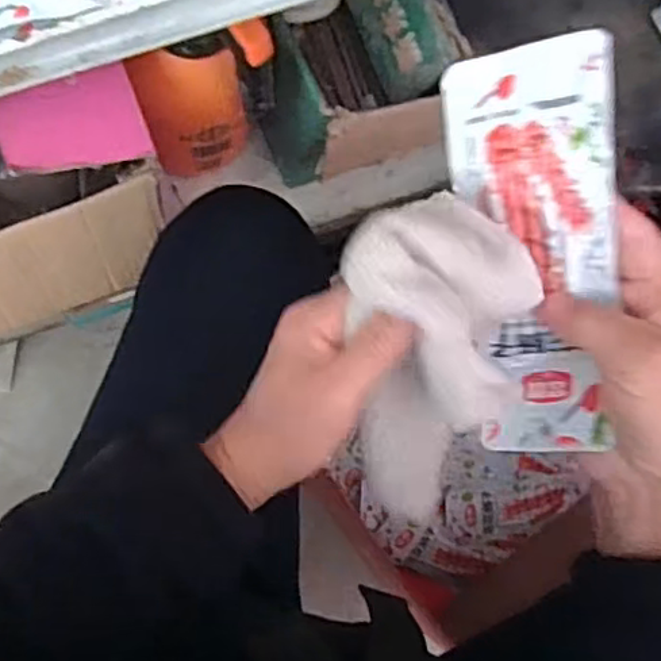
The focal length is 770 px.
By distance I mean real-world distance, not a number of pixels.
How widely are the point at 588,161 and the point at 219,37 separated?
0.33m

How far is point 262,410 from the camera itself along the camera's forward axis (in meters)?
0.33

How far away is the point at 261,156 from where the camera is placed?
2.595 feet

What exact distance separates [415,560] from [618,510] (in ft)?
1.70

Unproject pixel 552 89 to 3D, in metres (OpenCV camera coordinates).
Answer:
(0.089, -0.098, 0.344)

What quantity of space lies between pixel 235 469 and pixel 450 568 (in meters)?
0.58

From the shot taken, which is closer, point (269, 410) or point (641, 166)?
point (269, 410)

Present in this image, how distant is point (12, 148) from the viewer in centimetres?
49.1

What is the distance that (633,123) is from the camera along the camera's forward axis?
82.8cm

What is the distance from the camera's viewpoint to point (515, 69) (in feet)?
1.15

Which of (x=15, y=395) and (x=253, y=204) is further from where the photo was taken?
(x=15, y=395)

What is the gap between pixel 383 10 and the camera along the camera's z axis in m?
0.72

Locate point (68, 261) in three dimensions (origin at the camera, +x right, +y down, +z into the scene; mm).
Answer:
(-199, -52, 574)

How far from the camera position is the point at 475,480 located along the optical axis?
2.836 feet

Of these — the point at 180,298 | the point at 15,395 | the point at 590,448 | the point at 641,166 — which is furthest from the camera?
the point at 15,395

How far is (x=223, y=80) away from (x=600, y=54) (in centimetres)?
34.8

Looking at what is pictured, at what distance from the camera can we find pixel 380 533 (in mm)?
827

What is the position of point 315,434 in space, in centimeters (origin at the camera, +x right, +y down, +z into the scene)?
(-0.7, 4.4, 32.3)

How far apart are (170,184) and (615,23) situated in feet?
1.48

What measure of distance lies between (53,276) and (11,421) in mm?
392

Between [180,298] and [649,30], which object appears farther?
[649,30]

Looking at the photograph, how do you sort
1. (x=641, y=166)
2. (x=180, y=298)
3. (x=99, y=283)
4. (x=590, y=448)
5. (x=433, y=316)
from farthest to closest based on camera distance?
(x=641, y=166) > (x=99, y=283) > (x=180, y=298) > (x=590, y=448) > (x=433, y=316)

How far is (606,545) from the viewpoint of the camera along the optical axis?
35.6 centimetres
